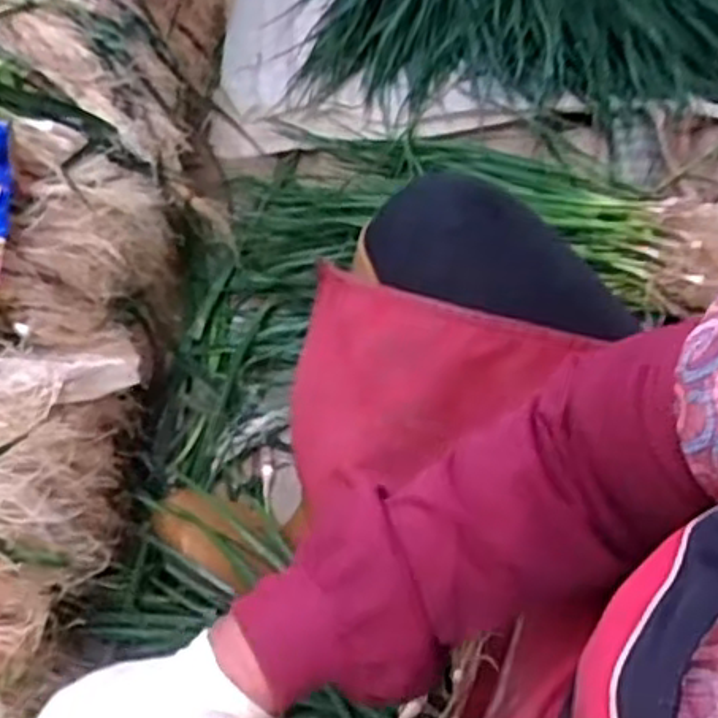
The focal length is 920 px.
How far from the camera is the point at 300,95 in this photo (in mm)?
1280

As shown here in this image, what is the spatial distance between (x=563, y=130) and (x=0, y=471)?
0.865 metres

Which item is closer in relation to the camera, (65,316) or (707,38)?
(65,316)

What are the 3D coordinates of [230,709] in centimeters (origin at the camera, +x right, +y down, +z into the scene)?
(-5.5, 14.9, 39.1)

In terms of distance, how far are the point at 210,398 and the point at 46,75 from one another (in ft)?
1.175

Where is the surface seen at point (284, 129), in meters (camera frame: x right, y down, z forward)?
(-0.101, -0.311, 1.246)

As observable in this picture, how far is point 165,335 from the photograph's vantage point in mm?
1035

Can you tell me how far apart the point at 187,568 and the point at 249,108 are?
2.331 ft

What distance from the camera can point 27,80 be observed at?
2.819 ft

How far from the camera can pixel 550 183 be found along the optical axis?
112.5 cm

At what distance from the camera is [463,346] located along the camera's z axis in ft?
1.722

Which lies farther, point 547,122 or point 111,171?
point 547,122

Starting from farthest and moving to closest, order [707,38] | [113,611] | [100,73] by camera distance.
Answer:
[707,38], [100,73], [113,611]

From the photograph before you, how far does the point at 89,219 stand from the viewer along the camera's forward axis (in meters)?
0.782

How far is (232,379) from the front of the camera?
0.985 m

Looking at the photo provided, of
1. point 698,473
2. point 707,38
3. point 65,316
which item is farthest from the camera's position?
point 707,38

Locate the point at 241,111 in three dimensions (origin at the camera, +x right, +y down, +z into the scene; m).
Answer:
(-0.164, -0.346, 1.288)

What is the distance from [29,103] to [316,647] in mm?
610

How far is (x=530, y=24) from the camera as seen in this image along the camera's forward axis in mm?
1364

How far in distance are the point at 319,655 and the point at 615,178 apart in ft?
3.065

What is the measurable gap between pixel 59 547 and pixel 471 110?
83.0 centimetres

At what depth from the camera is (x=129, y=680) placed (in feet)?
1.380

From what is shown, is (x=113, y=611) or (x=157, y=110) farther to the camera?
(x=157, y=110)
